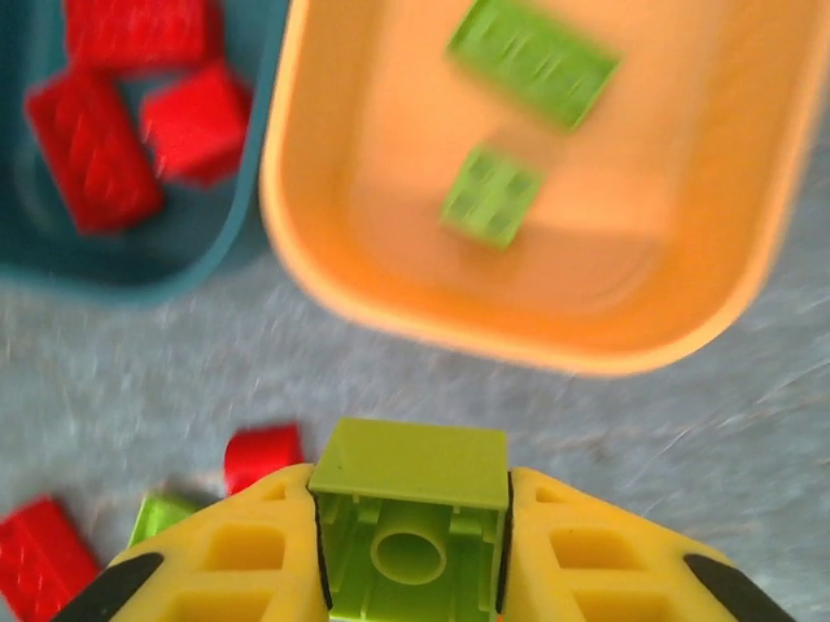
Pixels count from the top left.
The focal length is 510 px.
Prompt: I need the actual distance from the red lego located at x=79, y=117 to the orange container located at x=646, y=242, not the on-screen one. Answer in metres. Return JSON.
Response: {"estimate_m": 0.252}

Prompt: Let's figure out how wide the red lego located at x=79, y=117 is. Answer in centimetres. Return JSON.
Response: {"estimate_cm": 3.9}

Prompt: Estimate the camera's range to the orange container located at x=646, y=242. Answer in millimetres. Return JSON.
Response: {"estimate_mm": 212}

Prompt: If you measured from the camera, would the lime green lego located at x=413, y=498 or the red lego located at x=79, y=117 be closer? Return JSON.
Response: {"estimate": "lime green lego"}

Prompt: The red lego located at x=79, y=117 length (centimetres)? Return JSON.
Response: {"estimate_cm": 6.8}

